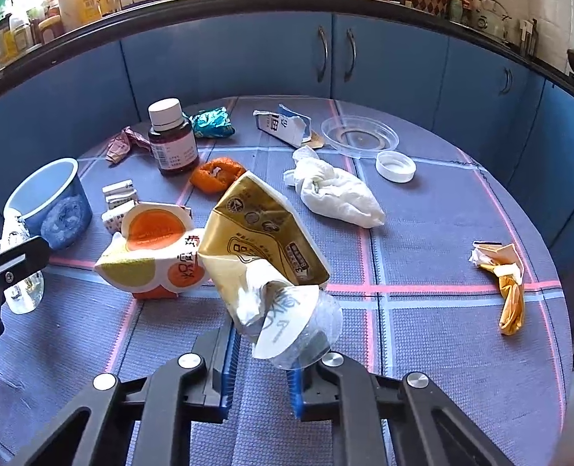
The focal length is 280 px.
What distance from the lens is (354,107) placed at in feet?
1.201

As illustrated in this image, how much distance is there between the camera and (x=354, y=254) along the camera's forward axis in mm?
184

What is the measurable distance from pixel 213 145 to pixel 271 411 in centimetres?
25.9

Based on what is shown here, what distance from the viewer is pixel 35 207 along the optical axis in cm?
18.8

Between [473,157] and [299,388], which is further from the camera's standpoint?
[473,157]

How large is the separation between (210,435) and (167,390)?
0.071m

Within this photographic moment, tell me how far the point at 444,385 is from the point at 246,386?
10.9 centimetres

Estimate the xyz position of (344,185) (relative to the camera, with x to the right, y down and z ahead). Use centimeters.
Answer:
(4.2, -3.4, 19.9)

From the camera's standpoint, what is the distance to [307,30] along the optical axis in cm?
39.7

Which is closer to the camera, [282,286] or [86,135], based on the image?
[282,286]

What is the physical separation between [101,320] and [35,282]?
0.051 metres

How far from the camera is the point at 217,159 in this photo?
22.0cm

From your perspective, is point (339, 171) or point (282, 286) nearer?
point (282, 286)

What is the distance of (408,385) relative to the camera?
65 millimetres

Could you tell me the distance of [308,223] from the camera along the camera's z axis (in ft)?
0.666

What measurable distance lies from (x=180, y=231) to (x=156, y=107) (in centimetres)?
13.3

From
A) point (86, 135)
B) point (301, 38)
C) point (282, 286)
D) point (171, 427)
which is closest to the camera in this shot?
point (171, 427)

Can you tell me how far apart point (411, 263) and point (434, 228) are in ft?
0.155

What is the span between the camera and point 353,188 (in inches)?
7.74

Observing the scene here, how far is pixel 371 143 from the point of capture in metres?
0.289

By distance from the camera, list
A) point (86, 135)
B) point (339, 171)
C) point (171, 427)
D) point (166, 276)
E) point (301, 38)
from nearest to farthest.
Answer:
1. point (171, 427)
2. point (166, 276)
3. point (339, 171)
4. point (86, 135)
5. point (301, 38)

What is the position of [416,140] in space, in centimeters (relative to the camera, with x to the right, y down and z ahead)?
(16.0, -11.2, 30.3)

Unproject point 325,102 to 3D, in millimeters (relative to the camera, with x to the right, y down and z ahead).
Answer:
(60, -190, 373)
